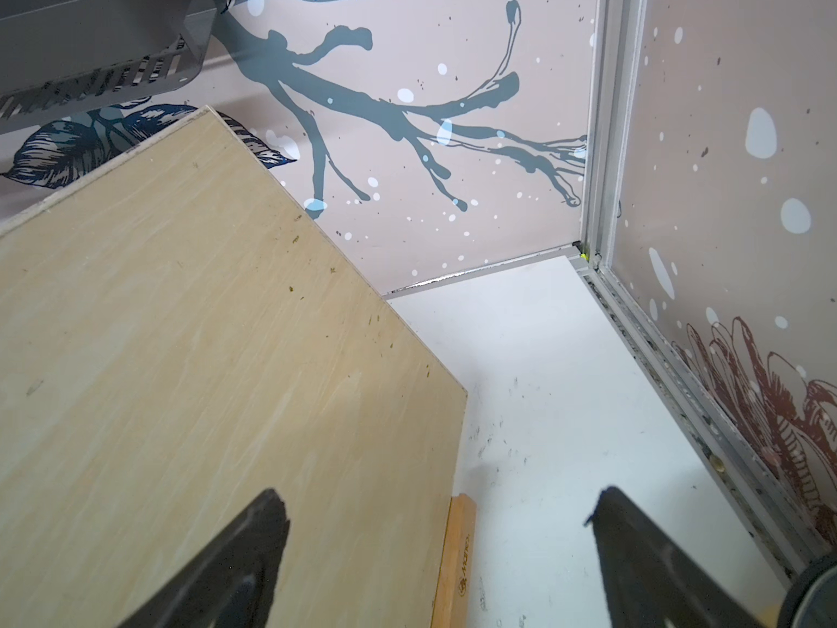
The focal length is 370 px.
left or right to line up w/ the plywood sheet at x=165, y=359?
left
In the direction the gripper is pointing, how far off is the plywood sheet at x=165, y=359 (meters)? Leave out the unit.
0.073
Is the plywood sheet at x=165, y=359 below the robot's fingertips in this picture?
no
